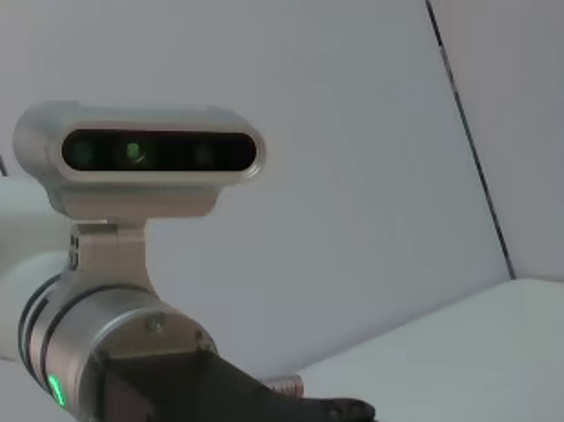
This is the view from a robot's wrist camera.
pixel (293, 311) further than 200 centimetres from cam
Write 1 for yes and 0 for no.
0

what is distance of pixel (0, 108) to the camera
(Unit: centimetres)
approximately 88.7 centimetres

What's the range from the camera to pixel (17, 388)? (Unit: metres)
approximately 0.899 metres

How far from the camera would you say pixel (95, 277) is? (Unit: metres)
approximately 0.464 metres

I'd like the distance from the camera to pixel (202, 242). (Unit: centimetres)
approximately 94.6 centimetres

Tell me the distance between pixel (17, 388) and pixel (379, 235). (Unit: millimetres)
approximately 340 millimetres

